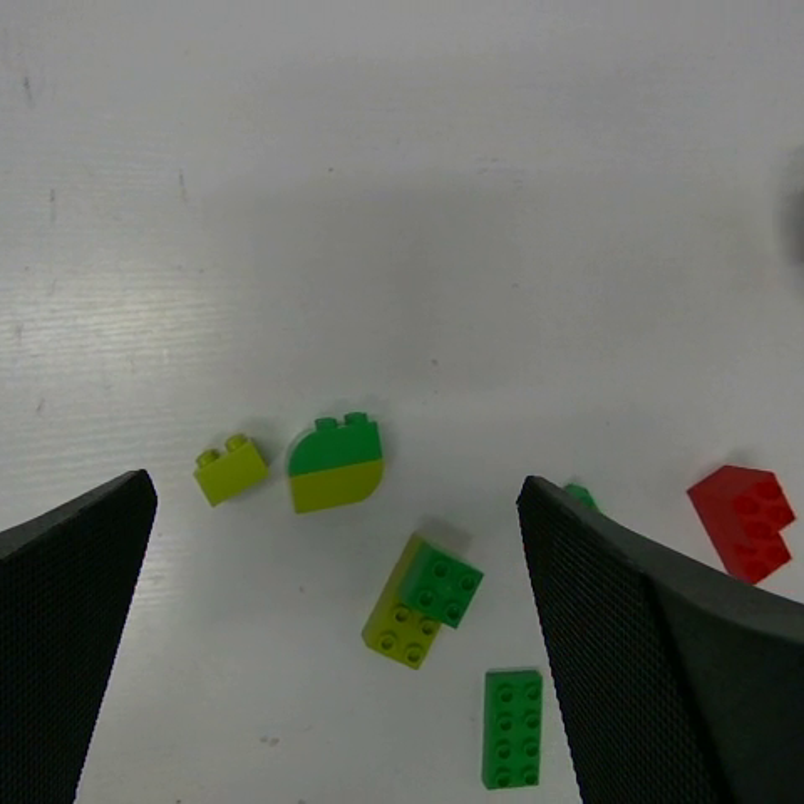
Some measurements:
Input: Is the statement 'the dark green lego at [513, 690] is to the right of the gripper, as the camera sees it' false or true?
Output: true
Input: If the red lego at [742, 510] were slid straight toward the dark green lego at [513, 690], would it move right or left across the image?
Output: left
Input: Counting pixel columns from the left edge, does the yellow-green lego at [225, 476] come before the middle column?
Output: yes
Input: If the arm must stay on the far side of the yellow-green lego at [225, 476] from the red lego at [742, 510], which side of the yellow-green lego at [225, 476] should it be on, left or right?
Output: left
Input: Sorting by position in the frame with the lowest in the image listed first, which of the red lego at [742, 510] or the dark green lego at [513, 690] comes first?
Output: the dark green lego
Input: If you index the photo as a matrix with rows counted from the top, does the dark green lego at [513, 690] sit in a later row than the yellow-green lego at [225, 476]?
Output: yes
